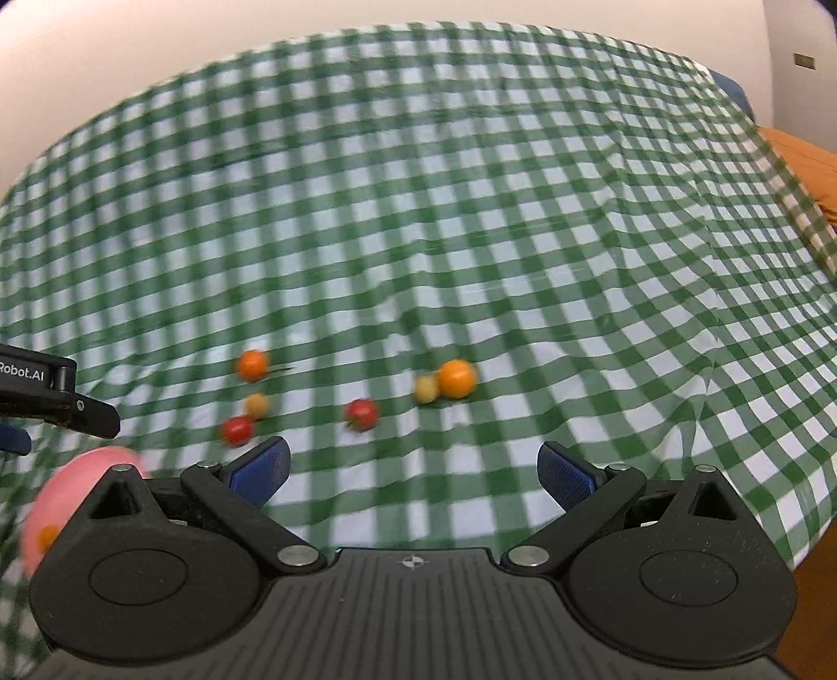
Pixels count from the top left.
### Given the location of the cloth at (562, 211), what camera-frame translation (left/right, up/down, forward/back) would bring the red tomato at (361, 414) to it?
Right: 10.4 inches, up: 10.3 inches and forward: 6.0 inches.

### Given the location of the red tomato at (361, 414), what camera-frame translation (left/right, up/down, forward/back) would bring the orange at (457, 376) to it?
Left: 3.6 inches, down: 1.4 inches and back: 0.6 inches.

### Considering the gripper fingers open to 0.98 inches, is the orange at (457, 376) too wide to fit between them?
Yes.

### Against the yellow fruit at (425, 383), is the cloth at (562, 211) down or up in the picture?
Up.

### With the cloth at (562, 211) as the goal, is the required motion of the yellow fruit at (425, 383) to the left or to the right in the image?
Right.

